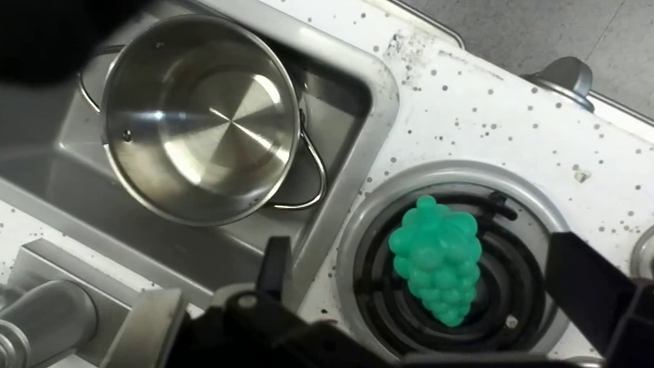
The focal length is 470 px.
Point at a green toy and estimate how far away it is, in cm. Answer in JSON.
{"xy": [435, 246], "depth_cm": 21.9}
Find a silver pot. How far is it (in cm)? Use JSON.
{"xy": [200, 110], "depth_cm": 35.1}
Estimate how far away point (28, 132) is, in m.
0.349
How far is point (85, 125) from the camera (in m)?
0.372
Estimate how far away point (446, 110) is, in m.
0.261
